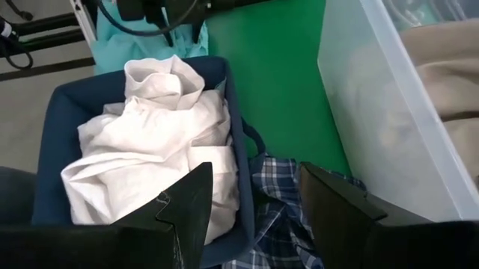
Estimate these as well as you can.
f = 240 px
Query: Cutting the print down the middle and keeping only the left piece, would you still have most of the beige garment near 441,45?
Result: No.
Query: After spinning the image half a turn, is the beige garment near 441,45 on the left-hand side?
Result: Yes.
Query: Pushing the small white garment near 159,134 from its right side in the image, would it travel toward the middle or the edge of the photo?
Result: The edge.
